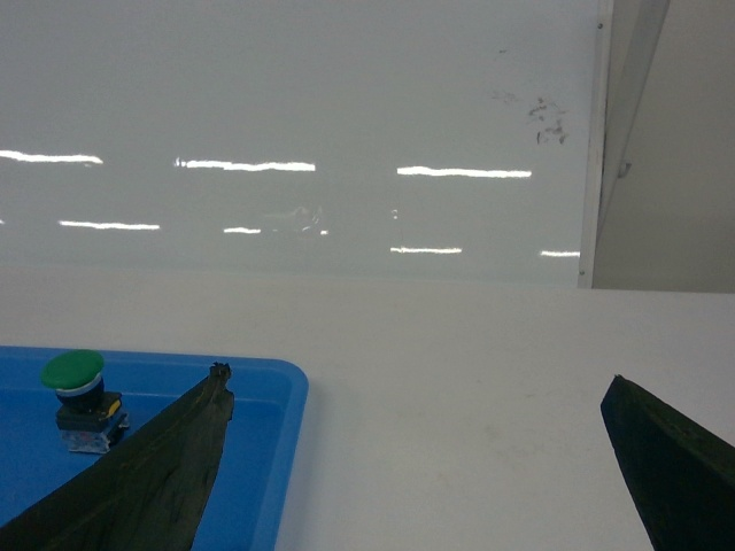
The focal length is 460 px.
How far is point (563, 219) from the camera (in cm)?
62.3
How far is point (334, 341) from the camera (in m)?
0.49
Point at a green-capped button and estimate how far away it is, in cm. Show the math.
Position in the image: (75, 367)
Edges: (43, 369), (101, 369)
Size in the image = 101 - 43 = 58 px
Physical size ≈ 3.9 cm
Distance from the camera = focal length · physical size / size in the image = 460 · 3.9 / 58 = 30.9 cm
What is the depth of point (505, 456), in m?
0.38
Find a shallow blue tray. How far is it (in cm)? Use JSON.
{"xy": [241, 519], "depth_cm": 31.2}
